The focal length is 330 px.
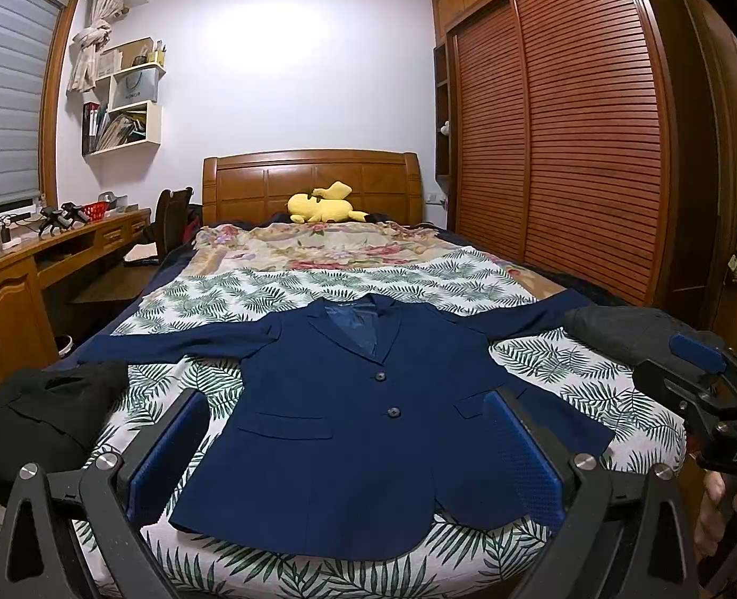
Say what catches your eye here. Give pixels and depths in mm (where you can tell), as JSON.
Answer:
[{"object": "navy blue suit jacket", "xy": [353, 422], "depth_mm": 421}, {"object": "yellow plush toy", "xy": [324, 202], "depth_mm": 1834}, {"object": "folded black garment", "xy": [30, 417]}, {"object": "wooden desk", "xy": [8, 283]}, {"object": "louvred wardrobe", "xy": [566, 129], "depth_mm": 906}]

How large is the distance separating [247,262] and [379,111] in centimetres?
144.7

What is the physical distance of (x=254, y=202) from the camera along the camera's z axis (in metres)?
1.855

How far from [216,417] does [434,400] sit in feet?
1.077

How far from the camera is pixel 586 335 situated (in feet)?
1.952

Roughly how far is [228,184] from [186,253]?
2.228ft

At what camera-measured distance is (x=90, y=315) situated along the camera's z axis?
3.368ft

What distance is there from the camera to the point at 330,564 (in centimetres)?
22.6

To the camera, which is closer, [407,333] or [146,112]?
[407,333]

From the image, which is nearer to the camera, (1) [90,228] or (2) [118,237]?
(1) [90,228]

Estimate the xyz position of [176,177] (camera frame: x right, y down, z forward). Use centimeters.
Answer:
(-123.1, -80.4, 175.6)

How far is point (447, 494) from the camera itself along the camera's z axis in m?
0.297

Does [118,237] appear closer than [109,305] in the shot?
No

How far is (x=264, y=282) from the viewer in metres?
1.019

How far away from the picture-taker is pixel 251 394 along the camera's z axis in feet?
1.495

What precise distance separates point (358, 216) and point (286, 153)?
0.630 m

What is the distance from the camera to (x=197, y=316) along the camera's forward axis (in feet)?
2.455

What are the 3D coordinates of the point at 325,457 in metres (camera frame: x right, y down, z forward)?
(-0.049, 0.188, 0.356)
